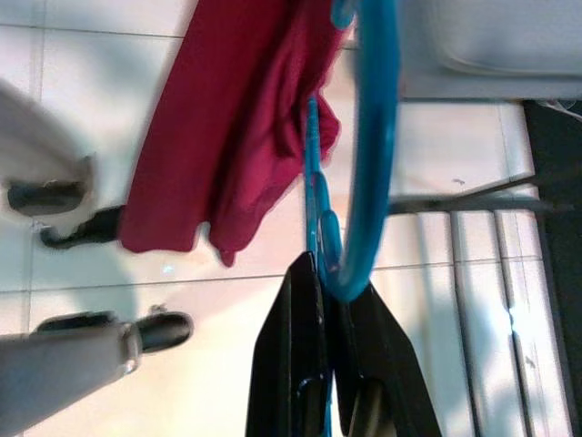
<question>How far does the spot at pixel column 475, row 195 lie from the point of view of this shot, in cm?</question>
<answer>71.1</answer>
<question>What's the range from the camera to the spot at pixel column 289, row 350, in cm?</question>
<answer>6.9</answer>
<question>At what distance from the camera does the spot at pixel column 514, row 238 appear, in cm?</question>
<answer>96.1</answer>
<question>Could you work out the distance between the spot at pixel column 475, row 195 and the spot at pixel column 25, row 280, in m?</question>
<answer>0.896</answer>
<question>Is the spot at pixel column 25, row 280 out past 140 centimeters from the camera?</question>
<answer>no</answer>
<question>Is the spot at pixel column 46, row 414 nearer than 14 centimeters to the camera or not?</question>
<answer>no</answer>
